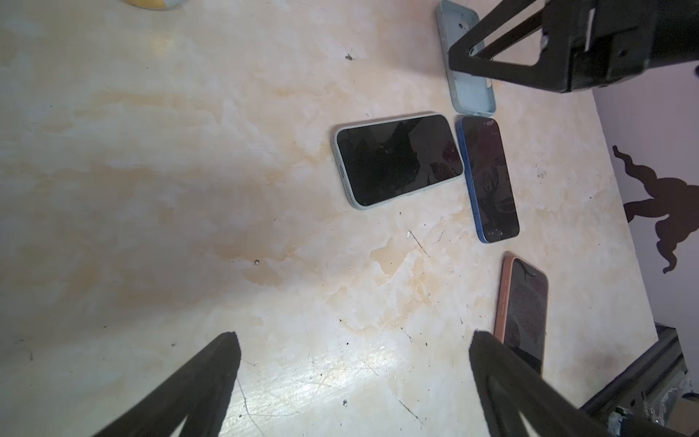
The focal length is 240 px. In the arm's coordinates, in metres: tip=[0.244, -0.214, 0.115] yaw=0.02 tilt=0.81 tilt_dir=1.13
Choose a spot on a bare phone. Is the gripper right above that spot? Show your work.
Bare phone: at (520, 317)
Going straight down, the gripper lands at: (294, 310)
Error right in the image ≈ 0.262 m
Error up in the image ≈ -0.023 m
Image right, in the arm's axes = (cos(yaw), sin(yaw)) = (cos(0.02), sin(0.02)) = (1.000, 0.020)
Image up, in the arm's axes = (-sin(yaw), cos(yaw)) = (-0.020, 1.000)
Move = error right × image right + error up × image up = 0.262 × (1.000, 0.020) + (-0.023) × (-0.020, 1.000) = (0.262, -0.018) m
New position = tip + move = (0.244, -0.214) + (0.262, -0.018) = (0.506, -0.232) m
Distance to move = √(0.262² + (-0.018)²) = 0.263 m
Lined up (within 0.02 m)? 0.263 ≥ 0.02, so no
